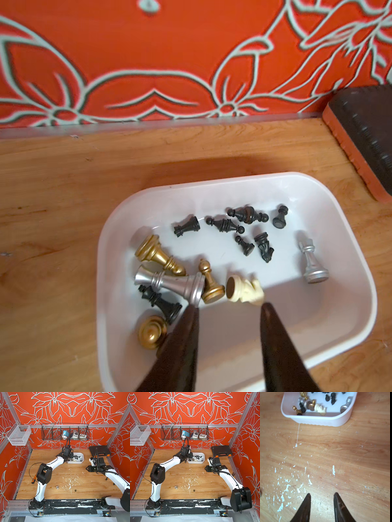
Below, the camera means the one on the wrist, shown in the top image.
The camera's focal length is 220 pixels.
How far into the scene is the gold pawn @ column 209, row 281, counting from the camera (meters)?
Approximately 0.23 meters.

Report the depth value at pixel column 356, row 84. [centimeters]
Pixel column 356, row 84 sits about 38 centimeters away.

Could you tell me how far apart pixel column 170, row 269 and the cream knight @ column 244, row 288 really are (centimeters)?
~8 centimeters

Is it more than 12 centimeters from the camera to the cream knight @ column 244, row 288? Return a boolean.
true

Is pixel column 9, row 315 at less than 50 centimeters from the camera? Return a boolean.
true

